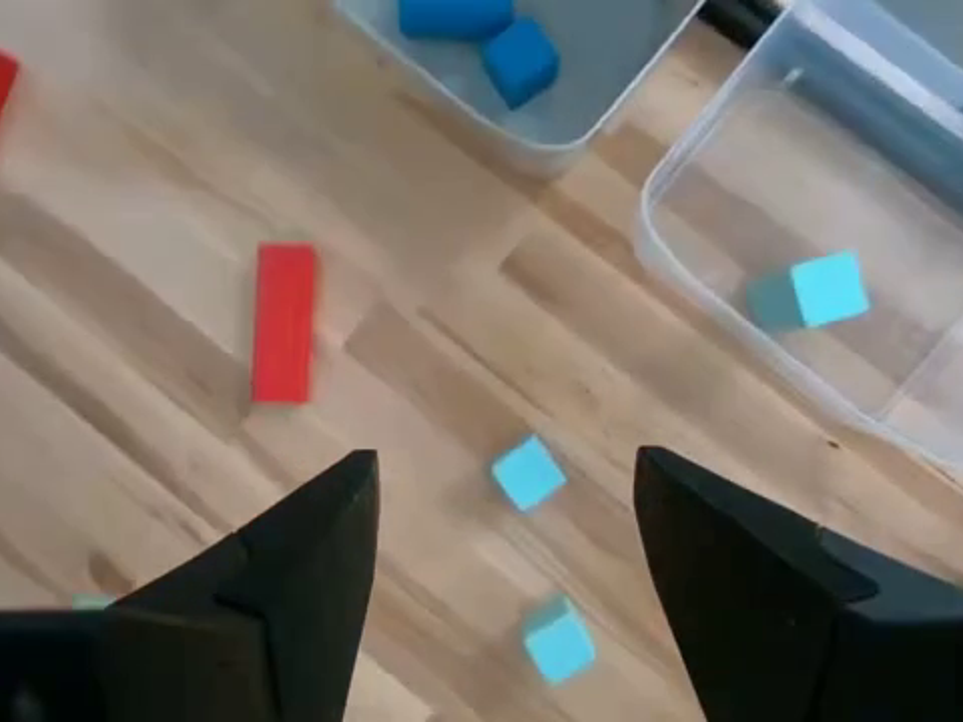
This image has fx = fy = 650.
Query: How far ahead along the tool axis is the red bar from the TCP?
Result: 0.264 m
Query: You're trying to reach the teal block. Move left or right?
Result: right
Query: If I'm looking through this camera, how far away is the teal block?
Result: 0.311 m
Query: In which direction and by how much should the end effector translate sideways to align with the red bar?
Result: 0.110 m to the left
